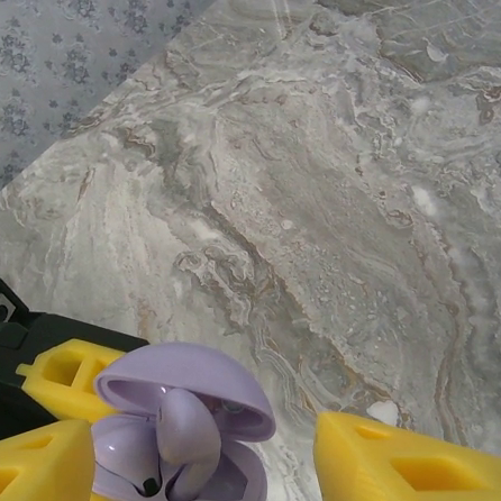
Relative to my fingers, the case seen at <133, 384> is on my left.
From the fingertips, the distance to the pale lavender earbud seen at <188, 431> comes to 0.004 m.
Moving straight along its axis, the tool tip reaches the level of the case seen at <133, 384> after 0.018 m.
